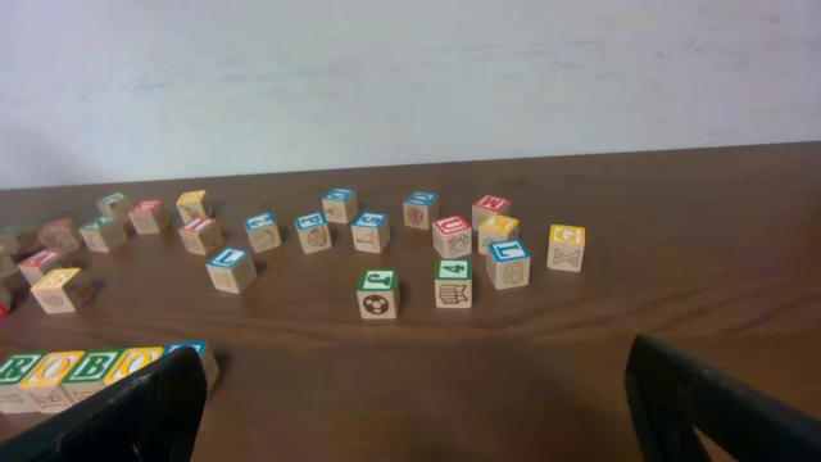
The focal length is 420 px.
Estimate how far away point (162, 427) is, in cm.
7.7
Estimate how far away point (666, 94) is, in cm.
56.1
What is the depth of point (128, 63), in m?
0.570
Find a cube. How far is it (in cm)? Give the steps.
Pixel: (508, 256)
Opposite edges: (506, 242), (511, 286)
Apparent size = sqrt((511 - 506)**2 + (286 - 242)**2) = 44 px
Actual size ~ 3.9 cm
Distance from the camera = focal length * actual size / apparent size = 420 * 3.9 / 44 = 37.2 cm
